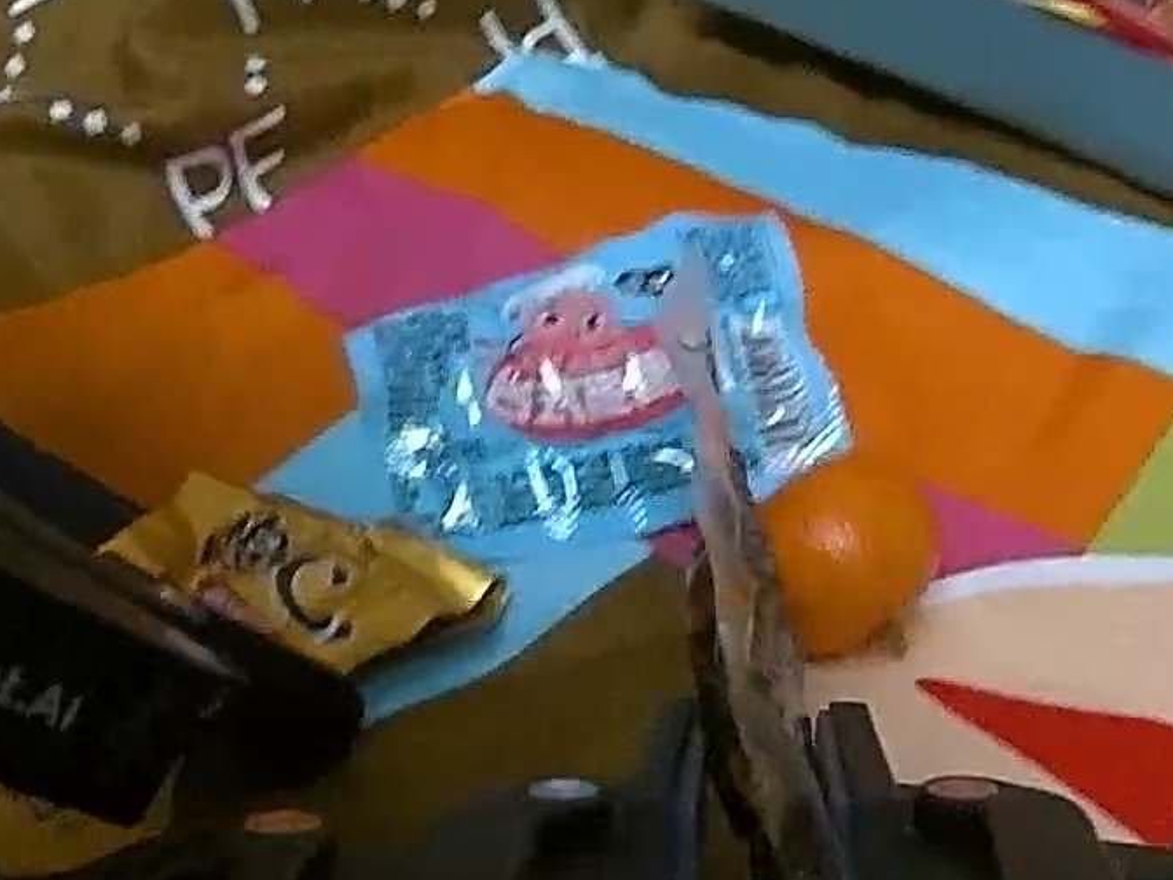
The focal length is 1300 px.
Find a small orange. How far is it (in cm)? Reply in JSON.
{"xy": [849, 538], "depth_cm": 20.5}
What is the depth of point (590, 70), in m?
0.34
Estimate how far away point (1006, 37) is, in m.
0.28
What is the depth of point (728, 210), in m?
0.28
